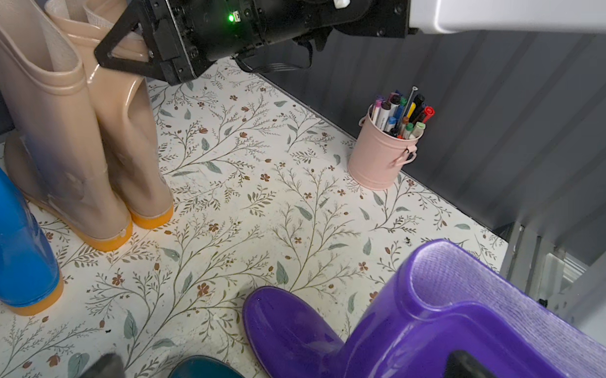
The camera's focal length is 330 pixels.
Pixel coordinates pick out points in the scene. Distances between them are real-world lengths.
The straight-line distance between the point at (199, 128) and the point at (288, 248) is 27.6 cm.
The straight-line distance between the point at (94, 272) and the point at (280, 216) is 26.3 cm.
The straight-line distance between the point at (214, 18) and the point at (179, 236) is 29.7 cm.
Out of the point at (199, 128) and the point at (214, 18), the one further from the camera is the point at (199, 128).
Along the camera's viewing axis, the point at (288, 248) is 48.9 cm out.
Looking through the camera, the point at (280, 216) is about 52.2 cm away.
The point at (179, 236) lies at roughly 45.9 cm from the camera.
